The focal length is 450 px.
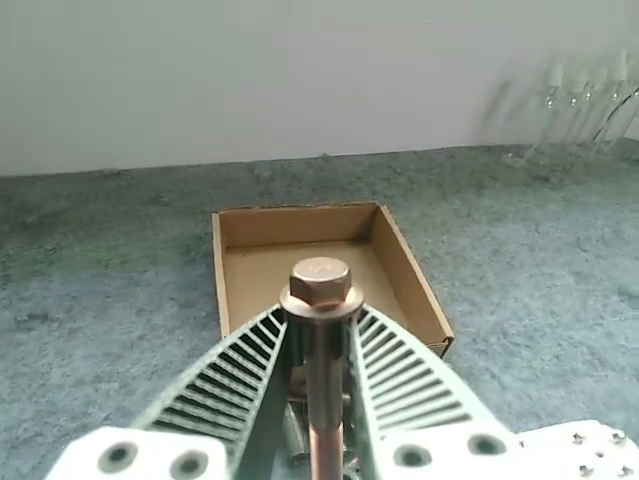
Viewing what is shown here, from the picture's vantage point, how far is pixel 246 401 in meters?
0.093

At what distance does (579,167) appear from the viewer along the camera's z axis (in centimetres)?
61.6

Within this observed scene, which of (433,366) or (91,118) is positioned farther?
(91,118)

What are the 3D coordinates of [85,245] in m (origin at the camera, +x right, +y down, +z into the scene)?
(-0.203, 0.004, 0.392)

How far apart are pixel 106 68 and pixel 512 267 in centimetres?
42.8

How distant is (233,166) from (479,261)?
11.35 inches

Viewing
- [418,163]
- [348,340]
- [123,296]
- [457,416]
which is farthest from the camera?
[418,163]

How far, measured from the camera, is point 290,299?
0.372ft

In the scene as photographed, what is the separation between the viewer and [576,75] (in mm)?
602

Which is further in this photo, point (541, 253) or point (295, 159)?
point (295, 159)

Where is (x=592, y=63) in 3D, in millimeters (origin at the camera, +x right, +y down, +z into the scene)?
(361, -234, 599)

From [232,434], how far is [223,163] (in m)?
0.466

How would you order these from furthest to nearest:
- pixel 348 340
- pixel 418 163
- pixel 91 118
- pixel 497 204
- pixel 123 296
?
pixel 418 163 → pixel 497 204 → pixel 91 118 → pixel 123 296 → pixel 348 340

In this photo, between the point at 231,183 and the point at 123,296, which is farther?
the point at 231,183

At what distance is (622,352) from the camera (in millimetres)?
356

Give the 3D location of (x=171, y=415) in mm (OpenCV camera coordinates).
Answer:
(-29, 34, 87)

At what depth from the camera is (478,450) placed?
2.90 inches

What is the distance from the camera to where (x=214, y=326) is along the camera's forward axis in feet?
1.107

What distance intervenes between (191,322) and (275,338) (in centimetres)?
24.6

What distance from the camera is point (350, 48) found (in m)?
0.487

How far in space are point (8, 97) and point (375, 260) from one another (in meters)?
0.372

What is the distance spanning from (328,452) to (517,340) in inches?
11.00

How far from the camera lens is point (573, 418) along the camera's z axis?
0.303 meters
